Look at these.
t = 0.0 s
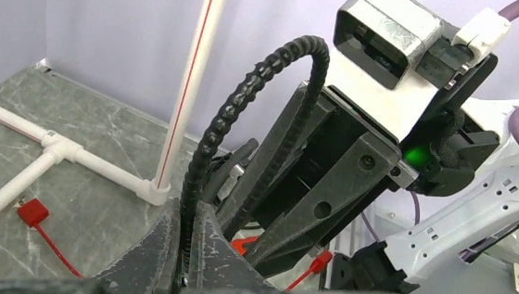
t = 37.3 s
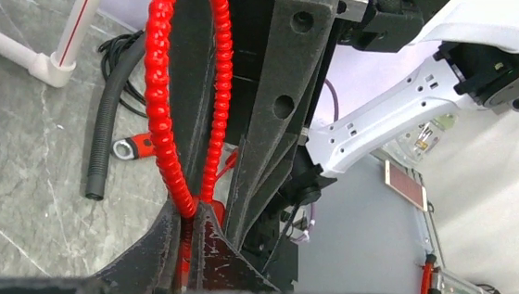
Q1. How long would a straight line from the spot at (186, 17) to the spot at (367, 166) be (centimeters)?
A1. 86.9 centimetres.

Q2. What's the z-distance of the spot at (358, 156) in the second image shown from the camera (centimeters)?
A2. 55.3 centimetres.

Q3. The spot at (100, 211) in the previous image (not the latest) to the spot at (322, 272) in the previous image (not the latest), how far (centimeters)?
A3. 39.5 centimetres.

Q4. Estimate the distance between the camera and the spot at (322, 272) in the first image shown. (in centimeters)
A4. 71.0 centimetres.

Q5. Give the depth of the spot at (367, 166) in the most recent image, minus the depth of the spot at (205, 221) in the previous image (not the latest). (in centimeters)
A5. 85.7 centimetres.

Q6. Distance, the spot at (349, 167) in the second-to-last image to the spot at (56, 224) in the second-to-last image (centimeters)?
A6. 52.2 centimetres.

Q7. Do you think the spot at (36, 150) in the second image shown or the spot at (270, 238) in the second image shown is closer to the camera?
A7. The spot at (36, 150) in the second image shown.

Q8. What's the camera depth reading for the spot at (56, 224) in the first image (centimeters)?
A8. 57.5 centimetres.

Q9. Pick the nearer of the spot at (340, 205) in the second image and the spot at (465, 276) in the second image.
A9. The spot at (340, 205) in the second image.

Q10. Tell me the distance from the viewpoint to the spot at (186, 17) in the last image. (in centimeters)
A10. 15.5 centimetres.

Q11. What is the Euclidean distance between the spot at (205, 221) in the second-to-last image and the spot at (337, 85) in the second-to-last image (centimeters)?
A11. 13.6 centimetres.

